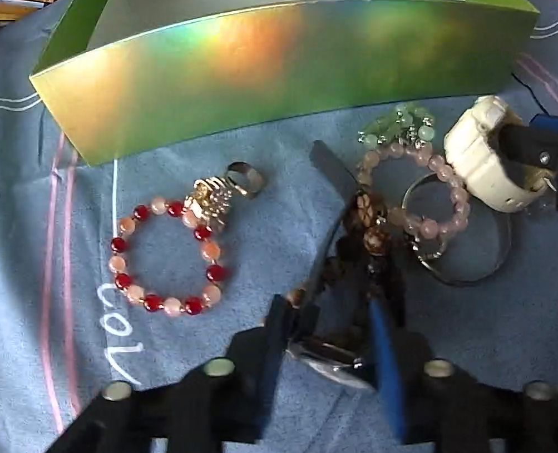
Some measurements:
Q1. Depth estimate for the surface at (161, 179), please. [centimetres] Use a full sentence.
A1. From the viewpoint of this photo, the surface at (161, 179) is 18 cm away.

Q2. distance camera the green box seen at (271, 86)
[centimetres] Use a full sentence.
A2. From the lens, the green box seen at (271, 86) is about 16 cm away.

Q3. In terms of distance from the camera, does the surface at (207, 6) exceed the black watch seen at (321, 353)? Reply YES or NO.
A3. YES

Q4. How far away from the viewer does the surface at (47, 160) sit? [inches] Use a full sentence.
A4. From the viewpoint of this photo, the surface at (47, 160) is 7 in away.

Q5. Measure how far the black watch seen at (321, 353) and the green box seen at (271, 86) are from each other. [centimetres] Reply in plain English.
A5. Straight-line distance, the black watch seen at (321, 353) to the green box seen at (271, 86): 13 cm.

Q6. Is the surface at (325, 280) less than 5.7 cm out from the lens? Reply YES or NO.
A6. NO

